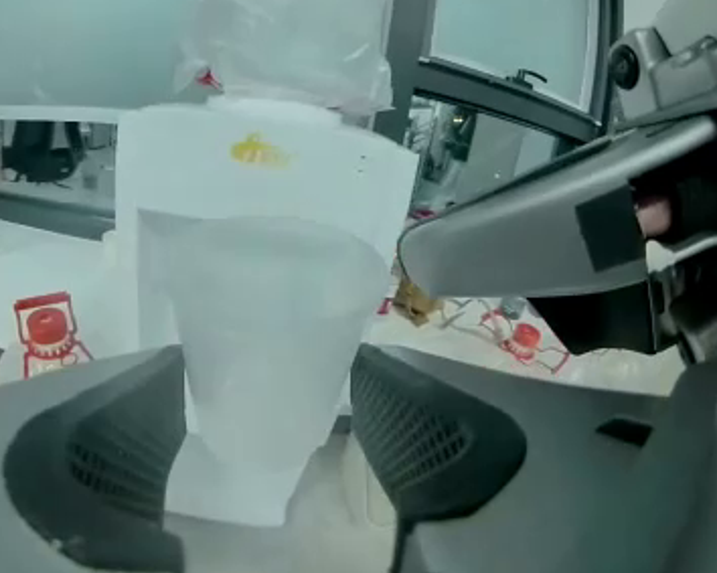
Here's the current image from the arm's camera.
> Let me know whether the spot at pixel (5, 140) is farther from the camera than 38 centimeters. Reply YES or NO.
YES.
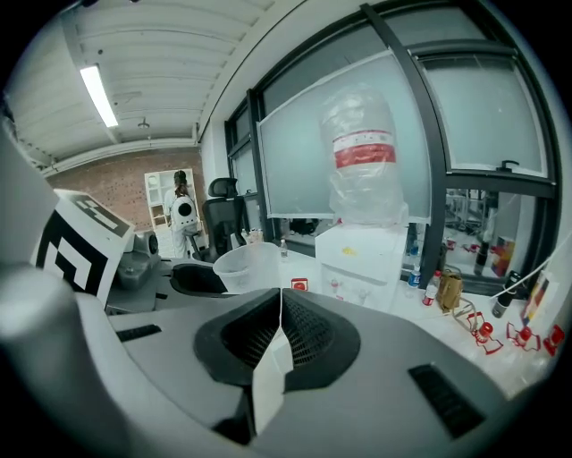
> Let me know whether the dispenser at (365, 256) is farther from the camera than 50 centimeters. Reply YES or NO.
NO.
